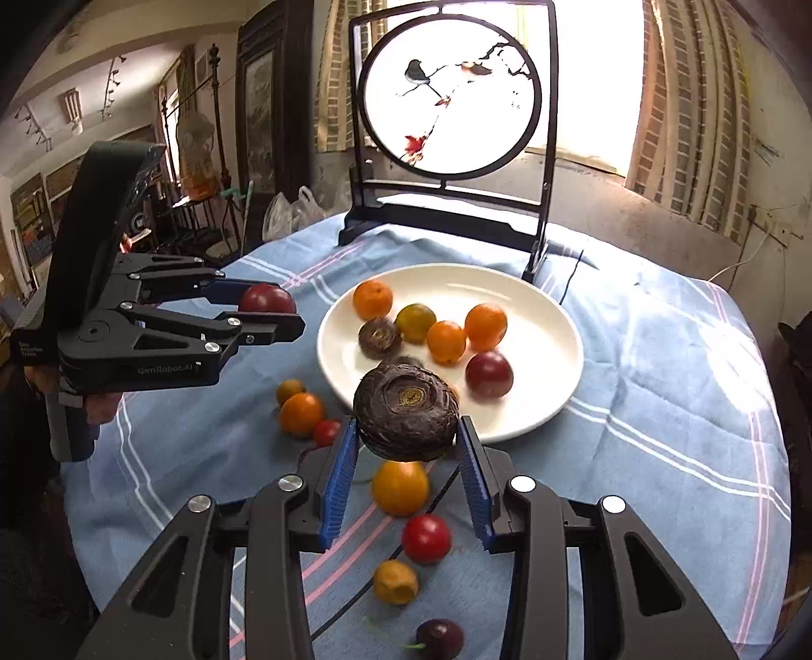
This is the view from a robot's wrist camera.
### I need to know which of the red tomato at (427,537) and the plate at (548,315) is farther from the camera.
The plate sits farther back.

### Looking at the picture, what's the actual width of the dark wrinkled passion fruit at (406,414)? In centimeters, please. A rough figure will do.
Around 4 centimeters, I'd say.

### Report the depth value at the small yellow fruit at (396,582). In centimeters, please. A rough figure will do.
Roughly 14 centimeters.

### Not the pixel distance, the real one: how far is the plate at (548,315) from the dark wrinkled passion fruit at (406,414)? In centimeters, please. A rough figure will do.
I'd say 26 centimeters.

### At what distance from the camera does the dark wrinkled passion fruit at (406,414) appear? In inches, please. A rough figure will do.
5 inches, roughly.

